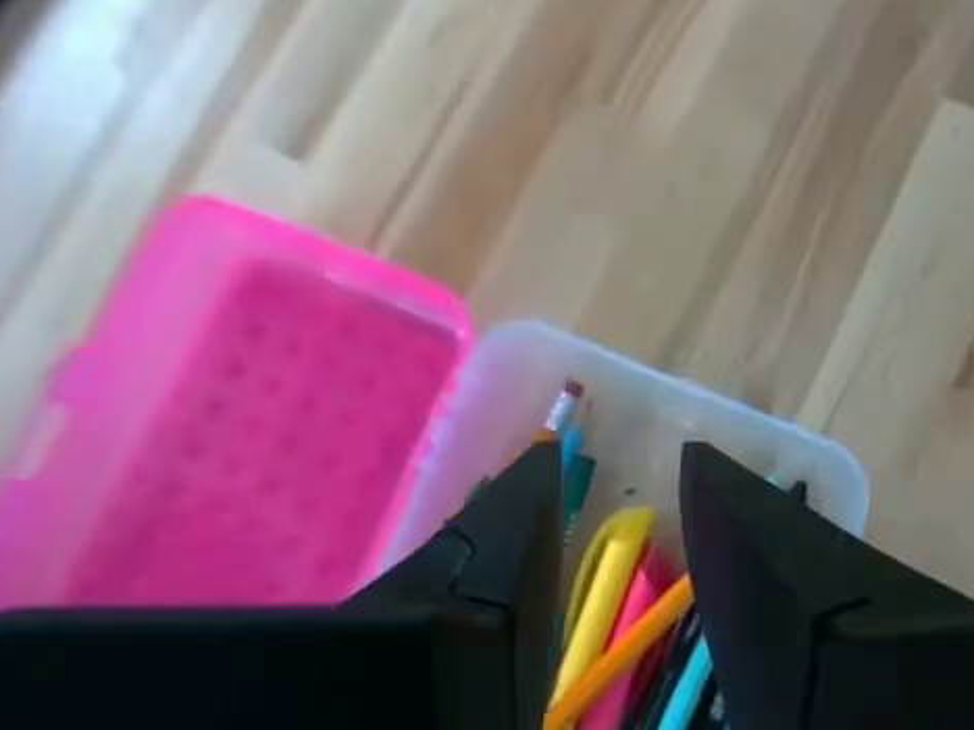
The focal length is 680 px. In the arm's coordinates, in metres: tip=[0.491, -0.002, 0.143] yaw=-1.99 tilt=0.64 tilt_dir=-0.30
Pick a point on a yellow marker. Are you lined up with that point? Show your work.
Yellow marker: at (621, 535)
Going straight down, the gripper lands at: (633, 521)
Gap right in the image: about -0.004 m
Gap up in the image: about -0.005 m
Image right, in the arm's axes = (cos(yaw), sin(yaw)) = (cos(-1.99), sin(-1.99)) = (-0.407, -0.913)
Image up, in the arm's axes = (-sin(yaw), cos(yaw)) = (0.913, -0.407)
Move = gap right * image right + gap up * image up = -0.004 * (-0.407, -0.913) + (-0.005) * (0.913, -0.407) = (-0.003, 0.006) m
Goal = tip + move = (0.491, -0.002) + (-0.003, 0.006) = (0.488, 0.004) m
Distance to move = sqrt((-0.003)^2 + 0.006^2) = 0.007 m
Lined up (within 0.02 m)? 0.007 < 0.02, so yes
